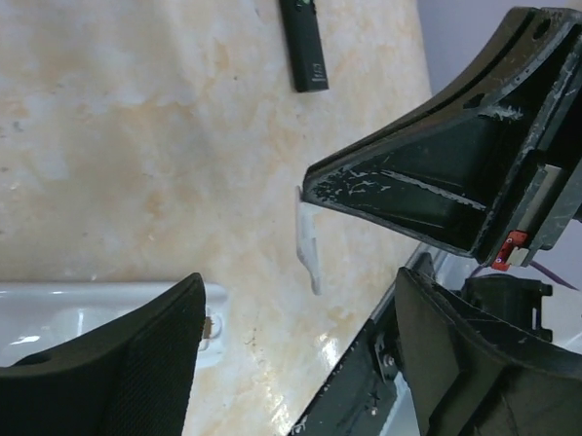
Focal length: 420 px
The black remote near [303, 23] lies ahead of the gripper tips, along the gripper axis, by 256 millimeters.
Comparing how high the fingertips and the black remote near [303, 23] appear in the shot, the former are lower.
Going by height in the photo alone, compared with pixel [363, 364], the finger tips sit higher.
